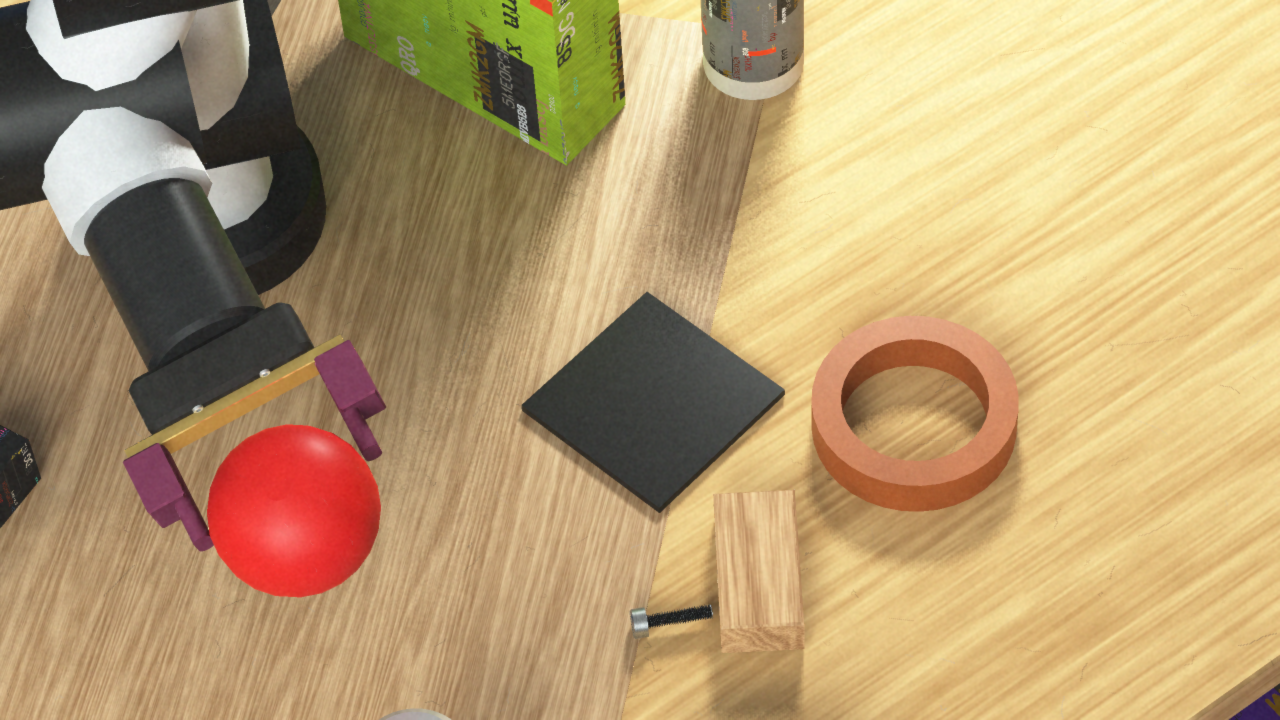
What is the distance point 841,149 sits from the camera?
77.22 inches

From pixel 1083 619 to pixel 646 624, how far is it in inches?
8.58

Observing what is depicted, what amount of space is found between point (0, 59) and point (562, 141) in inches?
15.81

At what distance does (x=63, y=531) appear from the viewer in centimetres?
183.7

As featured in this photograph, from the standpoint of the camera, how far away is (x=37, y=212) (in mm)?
1958

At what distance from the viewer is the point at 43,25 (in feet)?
5.339

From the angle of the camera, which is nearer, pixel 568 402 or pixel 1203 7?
pixel 568 402

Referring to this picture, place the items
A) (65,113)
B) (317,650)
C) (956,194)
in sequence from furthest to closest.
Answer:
1. (956,194)
2. (317,650)
3. (65,113)

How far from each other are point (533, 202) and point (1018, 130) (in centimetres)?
26.9

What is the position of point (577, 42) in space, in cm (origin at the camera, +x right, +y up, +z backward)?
(-3.3, 16.8, -189.7)

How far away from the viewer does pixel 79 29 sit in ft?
5.245

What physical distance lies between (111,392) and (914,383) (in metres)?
0.423

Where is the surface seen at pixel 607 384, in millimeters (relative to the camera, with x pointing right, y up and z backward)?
(-17, -13, -1870)

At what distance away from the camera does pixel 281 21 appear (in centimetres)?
203.1

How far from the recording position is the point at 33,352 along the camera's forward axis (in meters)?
1.903

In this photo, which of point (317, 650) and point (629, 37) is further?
point (629, 37)

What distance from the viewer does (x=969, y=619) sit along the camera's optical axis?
178.5 cm

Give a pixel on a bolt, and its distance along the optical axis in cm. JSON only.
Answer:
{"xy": [665, 618], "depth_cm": 178.0}
